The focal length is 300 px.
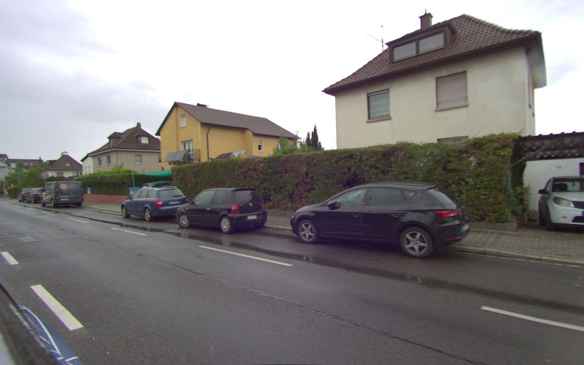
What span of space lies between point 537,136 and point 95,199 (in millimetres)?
32108

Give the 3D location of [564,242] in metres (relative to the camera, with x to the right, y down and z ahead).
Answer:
(5.85, 1.25, 6.41)

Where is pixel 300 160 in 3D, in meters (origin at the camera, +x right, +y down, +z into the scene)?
(0.50, -0.80, 12.01)

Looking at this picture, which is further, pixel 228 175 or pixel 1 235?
pixel 228 175

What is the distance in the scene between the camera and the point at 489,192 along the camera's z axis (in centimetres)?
801

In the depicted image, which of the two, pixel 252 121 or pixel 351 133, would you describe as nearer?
pixel 351 133

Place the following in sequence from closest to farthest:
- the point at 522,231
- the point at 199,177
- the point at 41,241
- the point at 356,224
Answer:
the point at 356,224
the point at 522,231
the point at 41,241
the point at 199,177

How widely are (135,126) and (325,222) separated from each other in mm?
46457

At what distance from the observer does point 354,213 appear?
661 cm

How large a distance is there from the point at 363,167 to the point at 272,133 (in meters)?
24.3

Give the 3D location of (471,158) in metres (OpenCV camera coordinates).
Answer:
(5.32, -0.66, 8.78)

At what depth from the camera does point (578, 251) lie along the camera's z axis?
18.8ft

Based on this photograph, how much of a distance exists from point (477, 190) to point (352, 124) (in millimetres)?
9739

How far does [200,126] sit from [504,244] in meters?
26.5

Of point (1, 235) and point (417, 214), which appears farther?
point (1, 235)

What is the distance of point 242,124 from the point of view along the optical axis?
1293 inches

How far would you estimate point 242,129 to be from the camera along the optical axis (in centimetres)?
3181

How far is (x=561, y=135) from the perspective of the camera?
284 inches

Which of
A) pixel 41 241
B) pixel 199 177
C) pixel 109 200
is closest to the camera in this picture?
pixel 41 241

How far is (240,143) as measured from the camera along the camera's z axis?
32.3 m

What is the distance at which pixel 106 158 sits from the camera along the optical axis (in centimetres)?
4291

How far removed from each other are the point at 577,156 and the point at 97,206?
2887 centimetres

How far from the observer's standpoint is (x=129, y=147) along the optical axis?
136 ft
